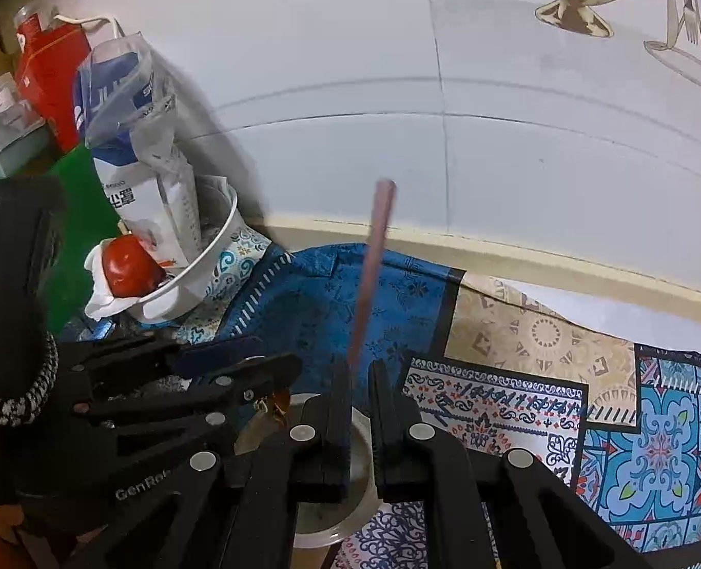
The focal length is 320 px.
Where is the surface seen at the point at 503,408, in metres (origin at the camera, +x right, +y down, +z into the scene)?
(0.128, 0.103, 0.229)

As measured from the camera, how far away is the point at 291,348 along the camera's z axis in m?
0.312

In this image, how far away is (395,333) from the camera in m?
0.298

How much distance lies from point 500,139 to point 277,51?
198 millimetres

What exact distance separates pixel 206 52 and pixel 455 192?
0.916 ft

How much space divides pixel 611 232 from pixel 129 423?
1.163 ft

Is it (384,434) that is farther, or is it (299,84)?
(299,84)

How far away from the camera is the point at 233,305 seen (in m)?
0.342

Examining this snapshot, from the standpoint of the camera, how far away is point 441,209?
287mm

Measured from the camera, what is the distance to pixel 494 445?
0.692ft

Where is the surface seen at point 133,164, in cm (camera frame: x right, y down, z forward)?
(-16.9, -9.5, 19.1)

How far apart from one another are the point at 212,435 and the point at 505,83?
25.9cm

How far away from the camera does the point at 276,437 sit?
0.242 feet

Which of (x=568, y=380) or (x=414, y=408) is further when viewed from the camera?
(x=568, y=380)

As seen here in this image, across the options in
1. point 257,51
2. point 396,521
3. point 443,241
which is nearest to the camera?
point 396,521

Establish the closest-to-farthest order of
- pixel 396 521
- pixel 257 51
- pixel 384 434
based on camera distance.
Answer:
pixel 384 434, pixel 396 521, pixel 257 51

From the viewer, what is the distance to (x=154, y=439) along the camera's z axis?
7.9cm

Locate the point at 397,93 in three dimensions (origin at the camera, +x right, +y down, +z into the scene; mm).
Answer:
(36, -149, 213)

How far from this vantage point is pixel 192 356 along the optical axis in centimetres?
14.1

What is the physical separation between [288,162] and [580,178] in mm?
278

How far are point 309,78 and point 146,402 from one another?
0.848 feet

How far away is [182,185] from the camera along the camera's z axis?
0.788ft
